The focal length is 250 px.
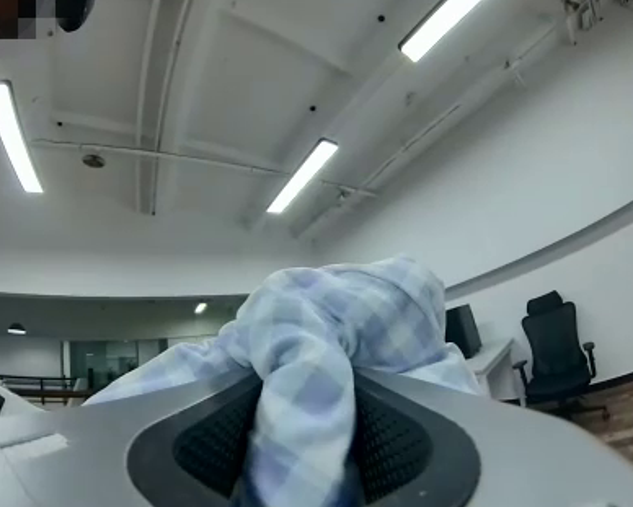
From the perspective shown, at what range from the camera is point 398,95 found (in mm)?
2239

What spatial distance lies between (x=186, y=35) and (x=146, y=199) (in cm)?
234.2

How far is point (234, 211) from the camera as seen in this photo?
383.2cm

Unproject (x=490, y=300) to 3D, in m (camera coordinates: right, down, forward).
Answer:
(1.850, 0.510, 2.329)

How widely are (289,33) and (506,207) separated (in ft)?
8.338

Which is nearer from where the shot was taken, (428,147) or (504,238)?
(504,238)

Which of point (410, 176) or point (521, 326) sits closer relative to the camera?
point (521, 326)

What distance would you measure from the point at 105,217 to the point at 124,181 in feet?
2.015

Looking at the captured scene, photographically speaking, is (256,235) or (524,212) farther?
(256,235)

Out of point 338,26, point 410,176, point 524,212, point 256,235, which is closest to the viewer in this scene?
point 338,26

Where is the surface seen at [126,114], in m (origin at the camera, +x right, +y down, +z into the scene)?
(-1.910, -1.400, 1.889)

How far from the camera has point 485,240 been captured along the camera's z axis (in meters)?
2.326

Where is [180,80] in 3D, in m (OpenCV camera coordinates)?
(-1.118, -1.436, 1.614)

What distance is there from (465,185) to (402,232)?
1013 millimetres

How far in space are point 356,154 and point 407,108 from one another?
0.835m

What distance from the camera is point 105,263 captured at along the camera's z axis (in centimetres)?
259.6

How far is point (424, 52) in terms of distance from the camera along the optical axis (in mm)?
1340

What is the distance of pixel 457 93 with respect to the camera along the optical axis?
2.033 m

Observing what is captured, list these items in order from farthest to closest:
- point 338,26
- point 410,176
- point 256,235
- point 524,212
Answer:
point 256,235
point 410,176
point 524,212
point 338,26

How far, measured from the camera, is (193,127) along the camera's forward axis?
2252 mm

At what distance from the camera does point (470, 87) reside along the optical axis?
1.915 metres

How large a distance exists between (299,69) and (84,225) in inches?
130.69

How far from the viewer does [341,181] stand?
137.15 inches
